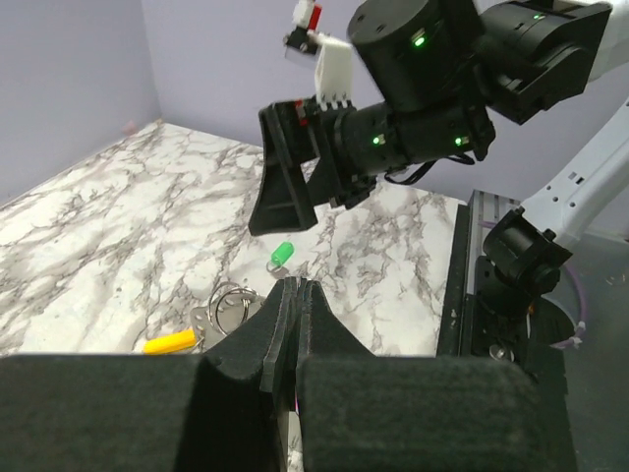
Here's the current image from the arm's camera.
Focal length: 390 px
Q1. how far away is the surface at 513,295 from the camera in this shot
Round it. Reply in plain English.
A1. The distance between the lens and the surface at 513,295 is 50 centimetres.

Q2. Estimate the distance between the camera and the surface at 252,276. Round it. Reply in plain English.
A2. Along the camera's viewing axis, the surface at 252,276 is 55 centimetres out.

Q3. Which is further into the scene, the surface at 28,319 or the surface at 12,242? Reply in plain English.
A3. Depth comparison of the surface at 28,319 and the surface at 12,242: the farther is the surface at 12,242.

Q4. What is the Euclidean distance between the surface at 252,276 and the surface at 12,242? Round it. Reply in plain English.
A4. The direct distance between the surface at 252,276 and the surface at 12,242 works out to 36 centimetres.

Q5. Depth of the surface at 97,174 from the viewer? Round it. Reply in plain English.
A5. Along the camera's viewing axis, the surface at 97,174 is 71 centimetres out.

